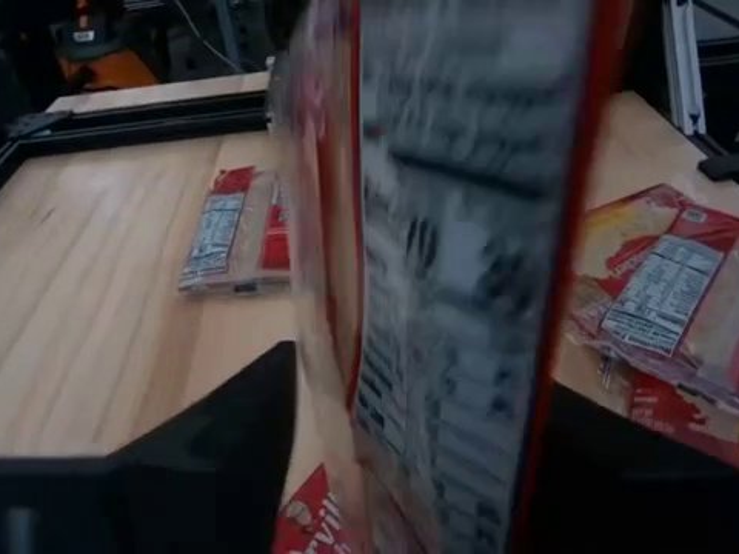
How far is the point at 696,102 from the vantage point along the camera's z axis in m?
0.507

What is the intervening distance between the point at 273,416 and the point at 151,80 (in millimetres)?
2647

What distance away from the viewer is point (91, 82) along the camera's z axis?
2.275 meters

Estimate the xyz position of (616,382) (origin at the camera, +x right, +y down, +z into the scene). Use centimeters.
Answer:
(14.4, 6.2, 29.8)

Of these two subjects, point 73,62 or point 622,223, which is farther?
point 73,62

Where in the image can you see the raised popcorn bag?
(462, 231)

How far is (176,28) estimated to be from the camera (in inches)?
108.87

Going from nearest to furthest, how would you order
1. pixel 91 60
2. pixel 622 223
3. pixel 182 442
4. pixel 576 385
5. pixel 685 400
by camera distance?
pixel 182 442 < pixel 685 400 < pixel 576 385 < pixel 622 223 < pixel 91 60

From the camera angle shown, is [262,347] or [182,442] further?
[262,347]

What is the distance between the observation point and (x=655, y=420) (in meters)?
0.268

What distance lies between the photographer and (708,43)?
1.932 feet

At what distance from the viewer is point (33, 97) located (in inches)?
90.87

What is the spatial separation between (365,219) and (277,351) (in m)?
0.035

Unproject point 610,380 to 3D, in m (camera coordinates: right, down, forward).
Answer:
(0.142, 0.062, 0.302)

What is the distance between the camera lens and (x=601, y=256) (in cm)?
36.1

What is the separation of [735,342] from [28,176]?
0.664 metres

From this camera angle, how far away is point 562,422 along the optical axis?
2.83 inches

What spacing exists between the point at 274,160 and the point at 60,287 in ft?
0.789
